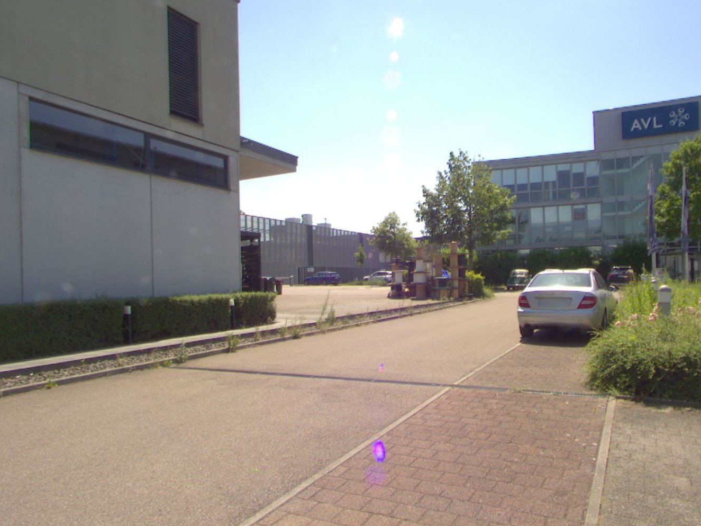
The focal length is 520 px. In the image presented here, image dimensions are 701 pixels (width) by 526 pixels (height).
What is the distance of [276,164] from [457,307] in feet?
34.9

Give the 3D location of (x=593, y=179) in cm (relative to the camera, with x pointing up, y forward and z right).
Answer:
(797, 5010, 2401)

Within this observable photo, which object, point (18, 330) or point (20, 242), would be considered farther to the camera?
point (20, 242)

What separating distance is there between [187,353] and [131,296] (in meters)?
3.09

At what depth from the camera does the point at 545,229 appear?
45824 millimetres

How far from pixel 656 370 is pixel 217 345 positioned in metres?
8.08

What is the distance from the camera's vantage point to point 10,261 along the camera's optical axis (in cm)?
987

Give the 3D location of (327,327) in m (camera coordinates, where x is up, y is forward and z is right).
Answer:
(-1.67, 14.04, -0.61)

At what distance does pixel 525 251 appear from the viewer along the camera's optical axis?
153ft

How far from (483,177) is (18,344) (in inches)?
1417

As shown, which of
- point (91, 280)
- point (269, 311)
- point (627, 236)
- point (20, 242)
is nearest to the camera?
point (20, 242)

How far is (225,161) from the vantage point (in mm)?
15144

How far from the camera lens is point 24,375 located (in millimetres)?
7745

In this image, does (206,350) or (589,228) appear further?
(589,228)

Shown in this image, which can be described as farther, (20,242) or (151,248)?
(151,248)

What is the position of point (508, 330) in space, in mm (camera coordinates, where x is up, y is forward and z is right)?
(-1638, 12838, 3986)

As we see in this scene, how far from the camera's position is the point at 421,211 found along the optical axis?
41.4 meters

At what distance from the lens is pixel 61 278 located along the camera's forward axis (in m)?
10.7

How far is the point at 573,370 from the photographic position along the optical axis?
24.2 feet

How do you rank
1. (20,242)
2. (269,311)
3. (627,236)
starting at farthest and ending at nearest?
1. (627,236)
2. (269,311)
3. (20,242)

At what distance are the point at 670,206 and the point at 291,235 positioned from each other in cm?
5335

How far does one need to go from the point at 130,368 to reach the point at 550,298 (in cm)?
790

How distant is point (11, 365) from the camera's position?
26.2ft
